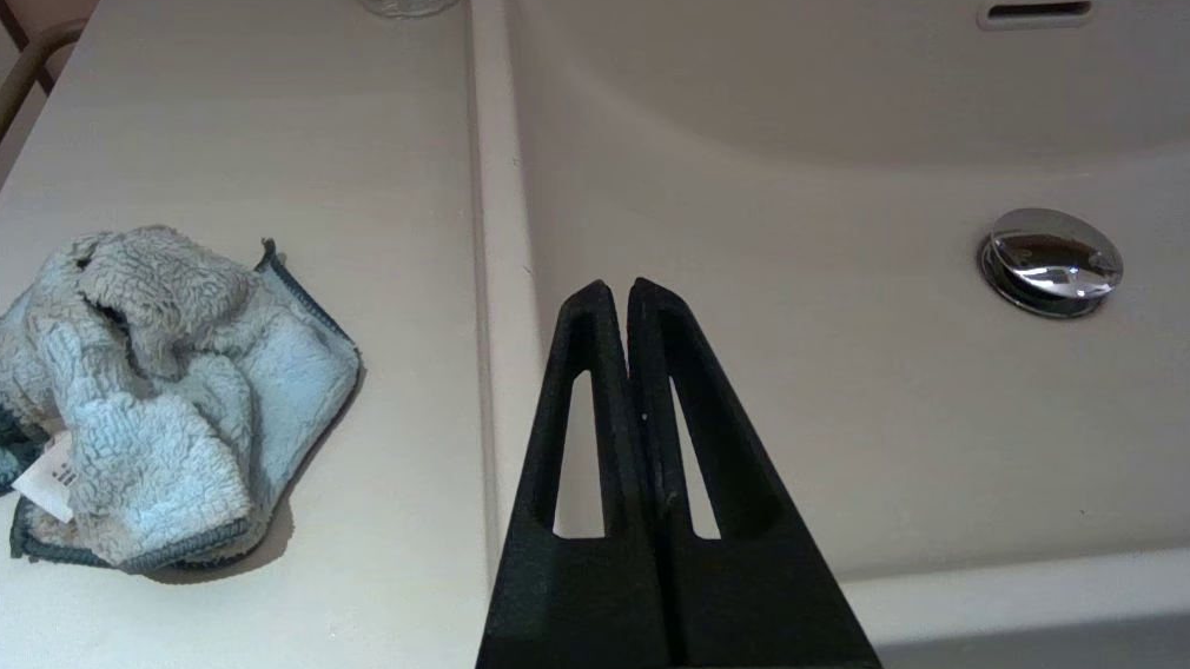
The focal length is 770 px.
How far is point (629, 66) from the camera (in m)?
0.425
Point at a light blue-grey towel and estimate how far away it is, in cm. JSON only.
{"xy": [139, 396], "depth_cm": 23.5}
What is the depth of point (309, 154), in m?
0.383
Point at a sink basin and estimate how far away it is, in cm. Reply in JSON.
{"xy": [800, 379], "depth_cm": 33.8}
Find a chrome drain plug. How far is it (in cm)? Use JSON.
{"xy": [1050, 260], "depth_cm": 38.5}
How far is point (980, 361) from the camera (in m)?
0.348
